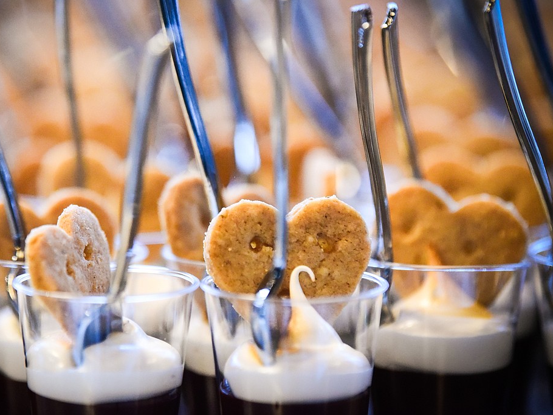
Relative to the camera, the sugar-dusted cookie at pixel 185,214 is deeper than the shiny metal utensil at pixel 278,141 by 3in.
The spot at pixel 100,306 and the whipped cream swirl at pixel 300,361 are 2in apart.
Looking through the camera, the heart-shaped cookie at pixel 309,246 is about 12in away.
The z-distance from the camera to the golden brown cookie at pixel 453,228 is 14in.
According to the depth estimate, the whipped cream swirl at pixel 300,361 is 11in from the camera.
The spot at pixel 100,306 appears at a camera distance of 12in.
